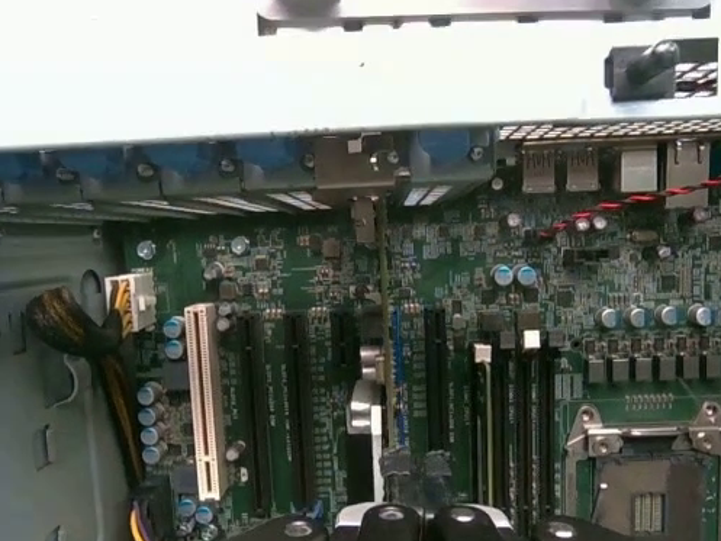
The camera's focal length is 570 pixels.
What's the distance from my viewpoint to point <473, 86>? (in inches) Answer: I'd say 3.9 inches.
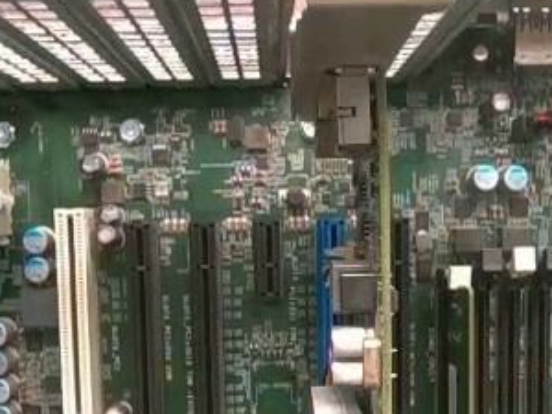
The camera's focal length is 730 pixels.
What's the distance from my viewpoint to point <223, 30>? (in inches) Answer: I'd say 6.7 inches.
